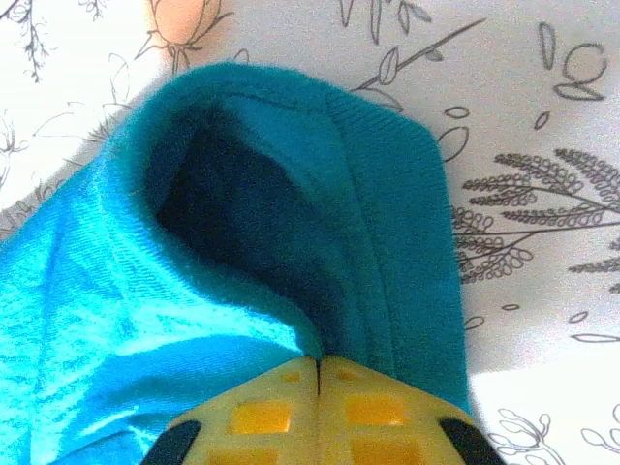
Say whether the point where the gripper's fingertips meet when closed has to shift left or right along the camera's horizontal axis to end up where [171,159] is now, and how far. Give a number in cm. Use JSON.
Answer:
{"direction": "left", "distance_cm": 3.1}

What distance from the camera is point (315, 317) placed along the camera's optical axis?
88 millimetres

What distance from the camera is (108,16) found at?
0.08 meters

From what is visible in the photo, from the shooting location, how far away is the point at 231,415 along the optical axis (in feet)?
0.22

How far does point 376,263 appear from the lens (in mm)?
80

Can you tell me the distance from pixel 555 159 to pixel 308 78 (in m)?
0.05

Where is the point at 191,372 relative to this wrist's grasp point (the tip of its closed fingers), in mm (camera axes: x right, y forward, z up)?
(-35, 10, -3)

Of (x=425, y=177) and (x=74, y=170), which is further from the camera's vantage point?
(x=74, y=170)

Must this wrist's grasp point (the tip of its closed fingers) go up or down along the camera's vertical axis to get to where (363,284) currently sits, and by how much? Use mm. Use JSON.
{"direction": "up", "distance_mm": 24}

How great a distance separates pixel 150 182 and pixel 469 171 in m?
0.06

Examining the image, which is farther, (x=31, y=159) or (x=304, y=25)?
(x=31, y=159)

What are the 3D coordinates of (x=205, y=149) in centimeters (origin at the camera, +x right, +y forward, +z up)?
(-2.3, 8.1, 1.8)

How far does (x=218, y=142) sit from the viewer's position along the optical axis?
0.08m

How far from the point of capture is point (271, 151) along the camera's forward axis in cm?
7.7

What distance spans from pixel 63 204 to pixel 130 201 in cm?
3.3

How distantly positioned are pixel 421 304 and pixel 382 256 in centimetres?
1.4

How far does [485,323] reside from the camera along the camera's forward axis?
83mm

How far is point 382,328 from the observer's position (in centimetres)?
8.5

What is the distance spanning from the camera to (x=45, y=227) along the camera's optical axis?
0.10m

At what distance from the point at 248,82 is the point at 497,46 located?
1.73 inches

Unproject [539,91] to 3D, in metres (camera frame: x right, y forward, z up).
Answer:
(0.038, 0.063, 0.024)

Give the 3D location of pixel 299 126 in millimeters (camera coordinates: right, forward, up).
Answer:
(-3, 74, 21)

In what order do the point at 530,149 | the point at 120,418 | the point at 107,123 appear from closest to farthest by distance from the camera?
the point at 530,149, the point at 107,123, the point at 120,418

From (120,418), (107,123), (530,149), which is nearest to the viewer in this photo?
(530,149)

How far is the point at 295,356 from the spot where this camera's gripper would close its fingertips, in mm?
9

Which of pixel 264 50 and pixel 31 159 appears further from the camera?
pixel 31 159

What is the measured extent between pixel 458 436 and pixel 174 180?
2.90 inches
